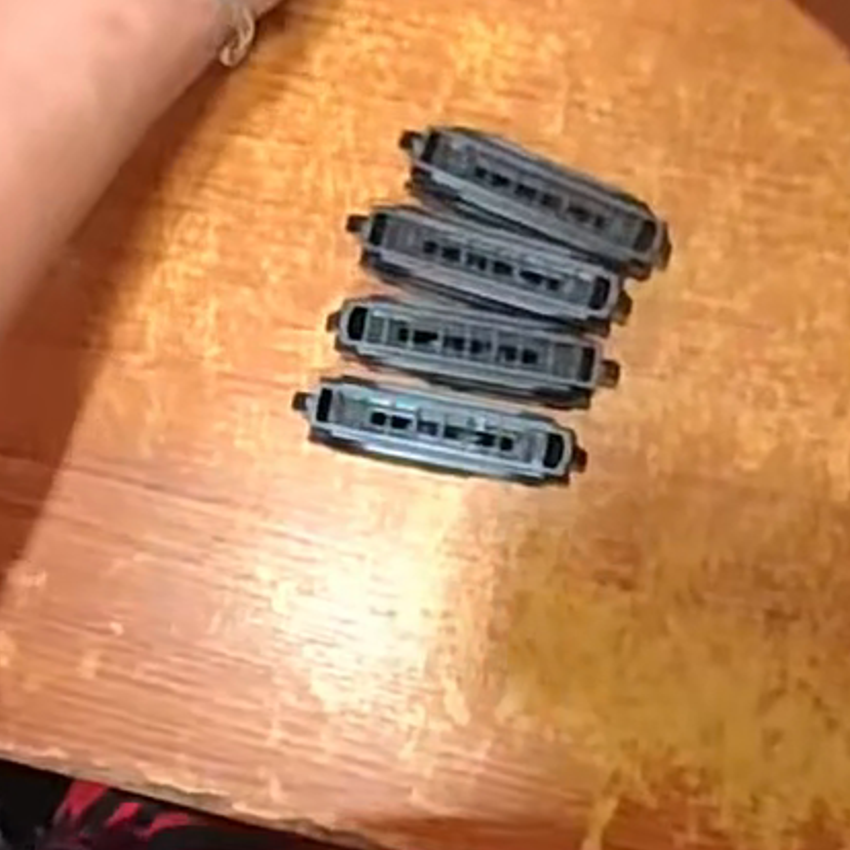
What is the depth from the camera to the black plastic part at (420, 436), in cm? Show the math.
Opposite edges: (291, 406), (583, 455)
Real size across the view ~ 8.7 cm
Size in pixels = sqrt((583 - 291)**2 + (455 - 406)**2) = 296 px
Focal length ~ 1360 px
Depth = focal length * real size / size in pixels = 1360 * 8.7 / 296 = 40.0 cm
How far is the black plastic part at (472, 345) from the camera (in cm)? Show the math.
Opposite edges: (327, 321), (616, 378)
Real size across the view ~ 8.7 cm
Size in pixels = sqrt((616 - 327)**2 + (378 - 321)**2) = 295 px
Depth = focal length * real size / size in pixels = 1360 * 8.7 / 295 = 40.1 cm
